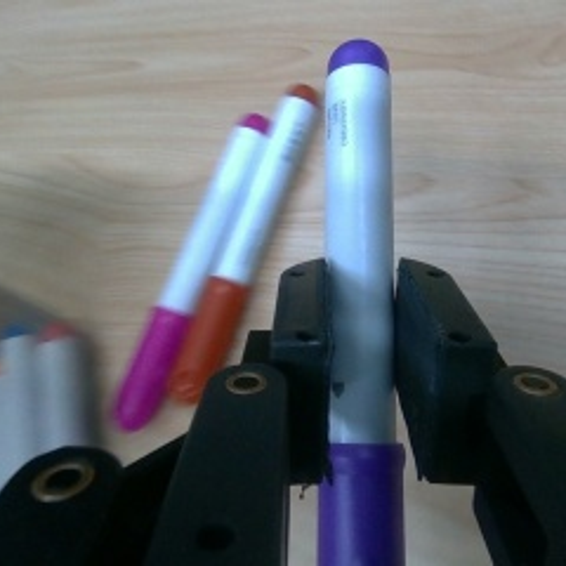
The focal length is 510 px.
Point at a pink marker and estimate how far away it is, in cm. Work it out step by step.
Pixel: (142, 387)
Edge pixels: (126, 430), (255, 113)
Apparent size = √((255 - 126)² + (430 - 113)²) = 342 px
Actual size ≈ 13.4 cm
Depth = focal length · actual size / apparent size = 510 · 13.4 / 342 = 20.0 cm
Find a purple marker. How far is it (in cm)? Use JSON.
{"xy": [362, 524], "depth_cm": 8.7}
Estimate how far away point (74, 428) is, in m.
0.190
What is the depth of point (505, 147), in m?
0.185
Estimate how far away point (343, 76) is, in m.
0.112
